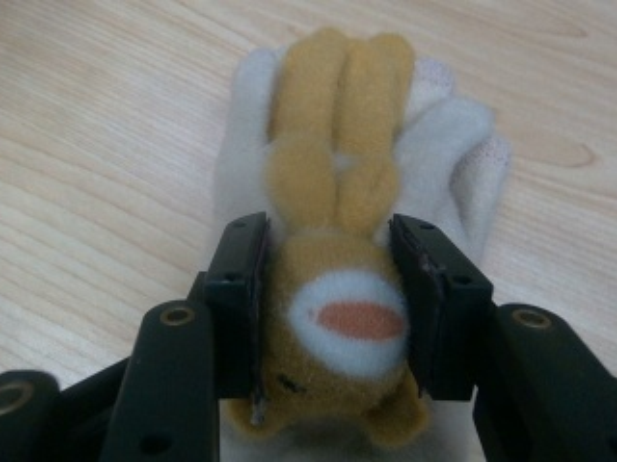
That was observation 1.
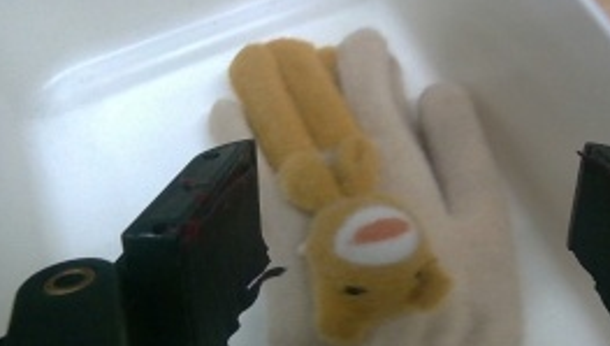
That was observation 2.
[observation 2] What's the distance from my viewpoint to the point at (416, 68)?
Around 23.3 cm.
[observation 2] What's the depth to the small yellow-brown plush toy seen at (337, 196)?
Around 17.1 cm.
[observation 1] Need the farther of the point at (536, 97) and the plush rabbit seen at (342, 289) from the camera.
The point at (536, 97).
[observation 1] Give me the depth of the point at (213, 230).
Around 15.2 cm.
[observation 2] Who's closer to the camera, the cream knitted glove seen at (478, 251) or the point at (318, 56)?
The cream knitted glove seen at (478, 251).
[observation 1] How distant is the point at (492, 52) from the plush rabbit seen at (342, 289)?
Around 16.4 cm.
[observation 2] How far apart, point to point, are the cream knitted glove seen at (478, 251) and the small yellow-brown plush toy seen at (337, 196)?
Around 5.2 cm.
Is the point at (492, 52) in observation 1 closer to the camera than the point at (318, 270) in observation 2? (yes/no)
No.
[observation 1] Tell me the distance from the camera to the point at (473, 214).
Around 13.2 cm.
